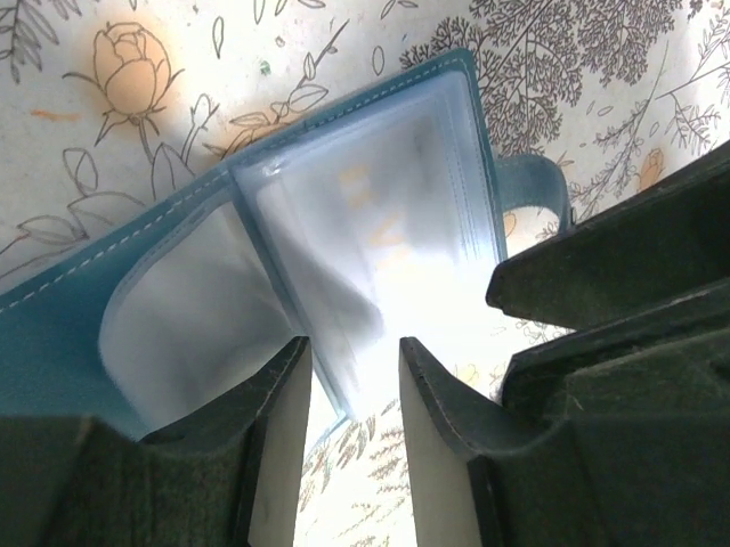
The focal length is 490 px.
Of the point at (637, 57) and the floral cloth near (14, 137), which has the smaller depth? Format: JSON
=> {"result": "floral cloth near (14, 137)"}
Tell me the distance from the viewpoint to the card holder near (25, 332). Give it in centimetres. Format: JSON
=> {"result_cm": 11.4}
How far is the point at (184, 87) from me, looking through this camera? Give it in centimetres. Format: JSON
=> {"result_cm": 11.6}
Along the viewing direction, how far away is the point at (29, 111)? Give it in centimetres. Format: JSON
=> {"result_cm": 10.2}
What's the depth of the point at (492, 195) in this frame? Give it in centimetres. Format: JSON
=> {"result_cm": 17.2}
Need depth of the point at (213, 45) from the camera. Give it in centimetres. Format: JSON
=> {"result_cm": 11.6}
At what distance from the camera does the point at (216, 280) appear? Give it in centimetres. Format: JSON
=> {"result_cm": 13.1}
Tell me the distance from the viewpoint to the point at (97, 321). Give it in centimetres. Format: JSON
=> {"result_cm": 12.2}
